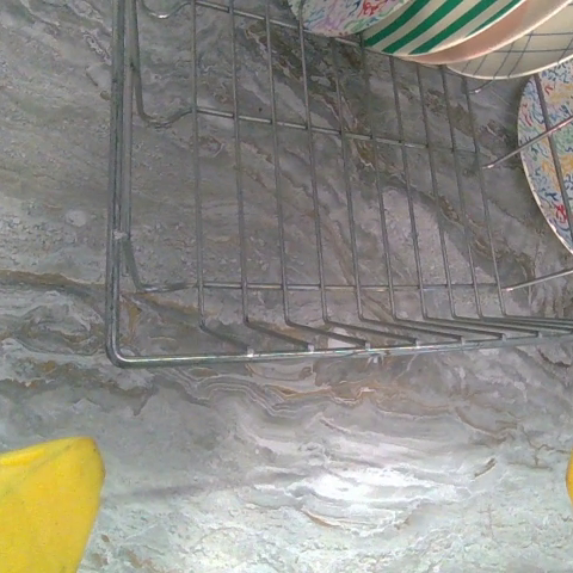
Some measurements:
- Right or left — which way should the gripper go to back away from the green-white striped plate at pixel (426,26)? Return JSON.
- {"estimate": "left"}
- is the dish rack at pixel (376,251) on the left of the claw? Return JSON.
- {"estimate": false}
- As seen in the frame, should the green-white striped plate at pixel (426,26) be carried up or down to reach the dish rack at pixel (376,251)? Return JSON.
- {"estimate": "down"}
